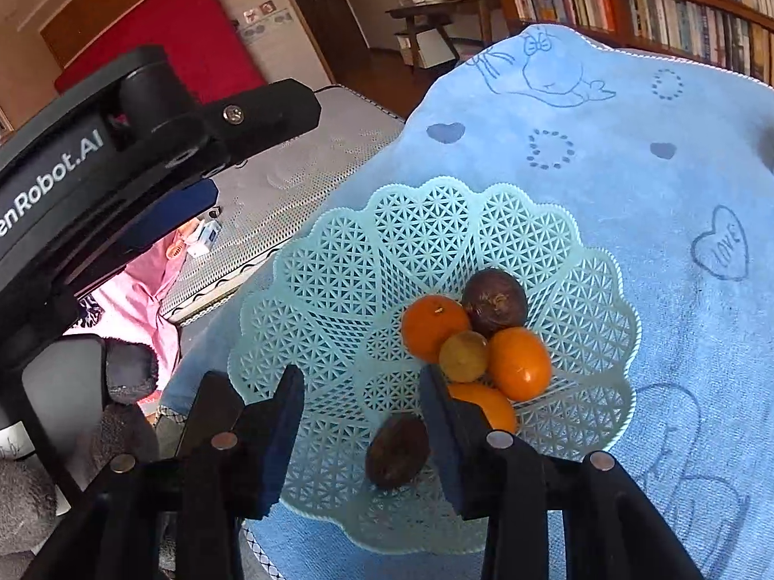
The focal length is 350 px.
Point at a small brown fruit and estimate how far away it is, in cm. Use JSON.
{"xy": [465, 351], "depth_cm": 16.4}
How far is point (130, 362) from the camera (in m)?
0.099
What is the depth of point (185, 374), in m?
0.255
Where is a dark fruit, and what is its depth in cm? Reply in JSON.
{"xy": [493, 302], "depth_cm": 19.3}
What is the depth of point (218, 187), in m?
1.592
